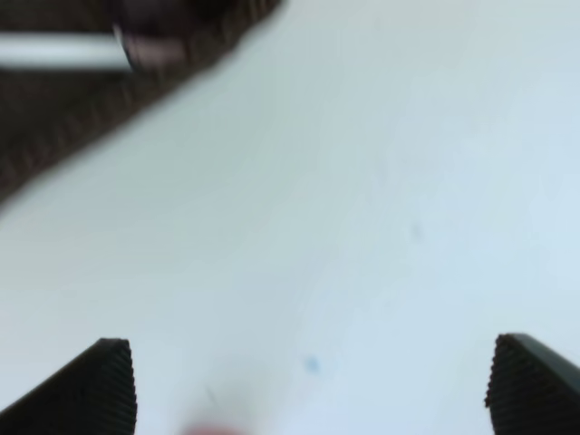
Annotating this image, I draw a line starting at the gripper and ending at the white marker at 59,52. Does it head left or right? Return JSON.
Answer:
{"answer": "left"}
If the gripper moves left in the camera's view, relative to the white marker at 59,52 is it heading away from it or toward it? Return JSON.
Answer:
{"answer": "toward it"}
